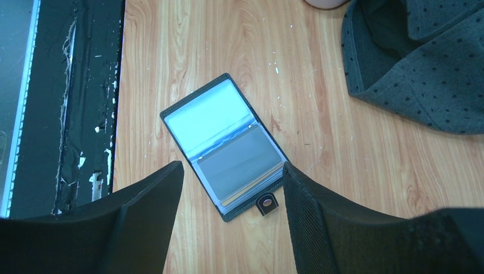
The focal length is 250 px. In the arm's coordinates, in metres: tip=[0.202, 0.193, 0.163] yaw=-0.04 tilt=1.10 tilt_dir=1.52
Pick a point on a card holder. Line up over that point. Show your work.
Card holder: pixel (227, 145)
Going straight down, the gripper lands at: (233, 180)
Error right in the image ≈ -0.007 m
Error up in the image ≈ 0.041 m
Image right, in the arm's axes = (cos(yaw), sin(yaw)) = (cos(-0.04), sin(-0.04)) = (0.999, -0.040)
Image up, in the arm's axes = (-sin(yaw), cos(yaw)) = (0.040, 0.999)
Move = error right × image right + error up × image up = -0.007 × (0.999, -0.040) + 0.041 × (0.040, 0.999) = (-0.005, 0.041) m
Target = tip + move = (0.202, 0.193) + (-0.005, 0.041) = (0.197, 0.234) m
Distance to move = √((-0.005)² + 0.041²) = 0.041 m
Lined up before the move (within 0.02 m)? 0.041 ≥ 0.02, so no
